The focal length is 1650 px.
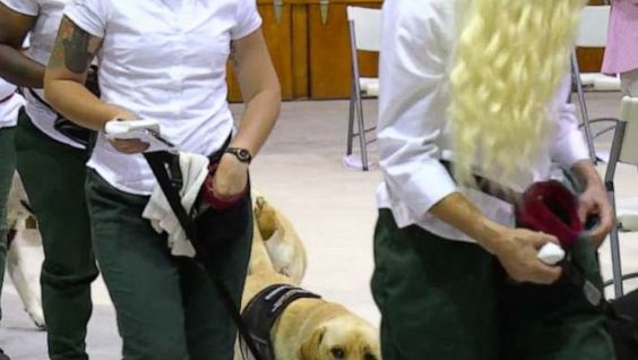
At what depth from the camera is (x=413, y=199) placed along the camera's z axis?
2.37 m

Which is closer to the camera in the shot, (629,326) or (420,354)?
(420,354)

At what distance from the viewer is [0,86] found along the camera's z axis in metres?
4.57

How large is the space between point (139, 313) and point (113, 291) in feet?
0.28

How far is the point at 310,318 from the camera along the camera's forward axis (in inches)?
144

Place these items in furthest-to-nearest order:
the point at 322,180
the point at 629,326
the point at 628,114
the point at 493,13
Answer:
the point at 322,180 > the point at 628,114 > the point at 629,326 > the point at 493,13

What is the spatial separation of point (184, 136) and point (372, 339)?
74cm

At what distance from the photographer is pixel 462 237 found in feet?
7.87

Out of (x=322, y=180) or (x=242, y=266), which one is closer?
(x=242, y=266)

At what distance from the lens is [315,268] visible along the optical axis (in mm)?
5948

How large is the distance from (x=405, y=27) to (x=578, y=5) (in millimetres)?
265

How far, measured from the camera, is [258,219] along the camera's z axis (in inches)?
181

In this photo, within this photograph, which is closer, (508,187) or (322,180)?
(508,187)

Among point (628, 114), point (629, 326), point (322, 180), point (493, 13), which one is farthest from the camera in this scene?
point (322, 180)

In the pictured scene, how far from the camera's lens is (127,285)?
2929 mm

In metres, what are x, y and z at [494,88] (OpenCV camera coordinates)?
(0.25, -0.13, 2.33)

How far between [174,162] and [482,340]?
78 cm

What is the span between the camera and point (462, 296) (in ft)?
7.87

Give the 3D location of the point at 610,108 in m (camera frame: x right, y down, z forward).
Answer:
(1.77, -0.44, 10.03)

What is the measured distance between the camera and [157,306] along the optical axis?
9.56ft

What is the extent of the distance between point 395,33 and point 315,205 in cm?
483

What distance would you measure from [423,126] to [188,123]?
29.9 inches

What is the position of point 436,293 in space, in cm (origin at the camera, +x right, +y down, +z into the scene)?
(17, 16, 239)
